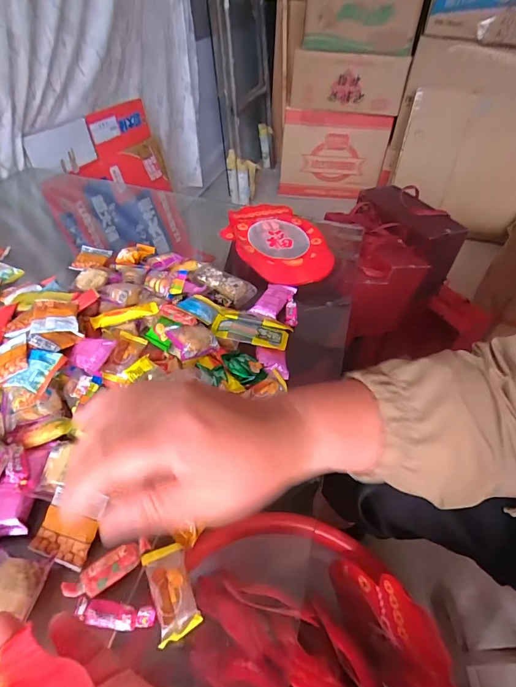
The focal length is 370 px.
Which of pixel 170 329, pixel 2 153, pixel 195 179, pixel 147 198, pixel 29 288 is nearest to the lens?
pixel 170 329

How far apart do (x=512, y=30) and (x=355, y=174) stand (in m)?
0.671

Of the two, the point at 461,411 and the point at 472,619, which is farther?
the point at 472,619

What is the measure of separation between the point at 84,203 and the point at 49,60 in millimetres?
311

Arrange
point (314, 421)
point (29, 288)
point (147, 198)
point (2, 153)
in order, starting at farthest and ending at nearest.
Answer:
point (147, 198), point (2, 153), point (29, 288), point (314, 421)

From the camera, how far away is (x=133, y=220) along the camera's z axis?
1.216 meters

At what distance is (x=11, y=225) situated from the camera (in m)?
0.856

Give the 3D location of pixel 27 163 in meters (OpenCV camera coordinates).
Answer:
(-0.524, -0.408, 0.849)

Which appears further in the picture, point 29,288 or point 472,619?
point 472,619

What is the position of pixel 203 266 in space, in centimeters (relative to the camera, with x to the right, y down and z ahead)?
(-8.5, -12.0, 58.3)

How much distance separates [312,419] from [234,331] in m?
0.249

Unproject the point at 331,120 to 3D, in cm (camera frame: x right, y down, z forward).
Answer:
(29.2, -88.3, 147.9)

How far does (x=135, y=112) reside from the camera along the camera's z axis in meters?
1.118

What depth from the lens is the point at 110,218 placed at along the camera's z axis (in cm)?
110.9

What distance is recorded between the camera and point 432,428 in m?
0.271

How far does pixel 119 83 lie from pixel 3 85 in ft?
1.450

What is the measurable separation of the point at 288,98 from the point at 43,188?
98.7 centimetres

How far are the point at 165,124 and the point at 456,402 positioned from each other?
1430mm

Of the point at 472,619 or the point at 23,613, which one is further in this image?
the point at 472,619

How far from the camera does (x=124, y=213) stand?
3.862 ft

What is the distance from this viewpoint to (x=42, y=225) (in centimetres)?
92.3

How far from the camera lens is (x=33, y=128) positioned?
0.859 meters

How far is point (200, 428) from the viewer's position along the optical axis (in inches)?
7.61
